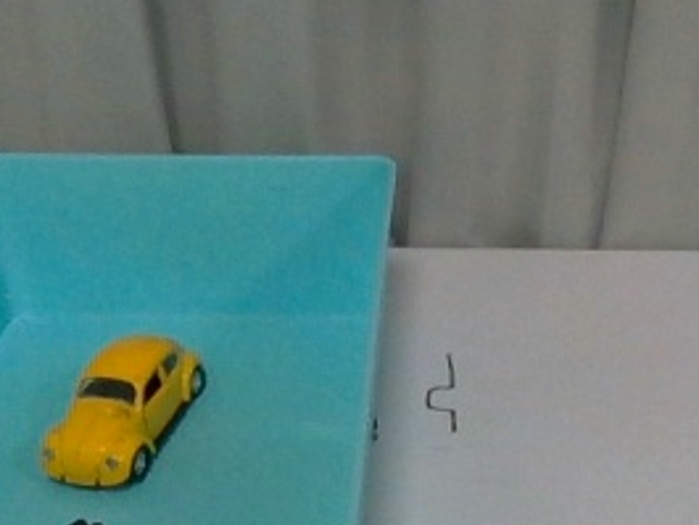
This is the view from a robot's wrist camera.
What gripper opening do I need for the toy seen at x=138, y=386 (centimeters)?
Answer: 4.7 cm
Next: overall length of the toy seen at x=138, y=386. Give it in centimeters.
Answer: 8.3 cm
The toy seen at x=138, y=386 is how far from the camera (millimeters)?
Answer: 483 mm
